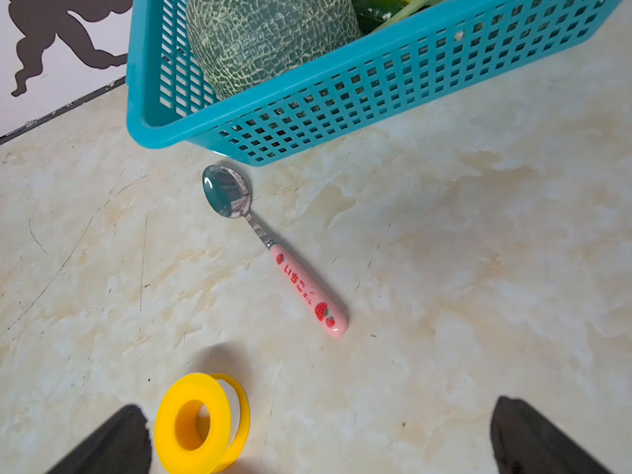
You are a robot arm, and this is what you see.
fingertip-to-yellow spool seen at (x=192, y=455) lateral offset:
8.4 centimetres to the left
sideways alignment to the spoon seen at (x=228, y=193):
8.1 centimetres to the left
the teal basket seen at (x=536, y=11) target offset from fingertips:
12.1 centimetres to the right / 9.4 centimetres up / 17.3 centimetres forward
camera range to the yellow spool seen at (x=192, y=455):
22.8 centimetres
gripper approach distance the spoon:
21.4 centimetres
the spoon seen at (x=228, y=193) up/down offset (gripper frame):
2.9 centimetres down
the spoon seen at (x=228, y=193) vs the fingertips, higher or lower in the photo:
higher
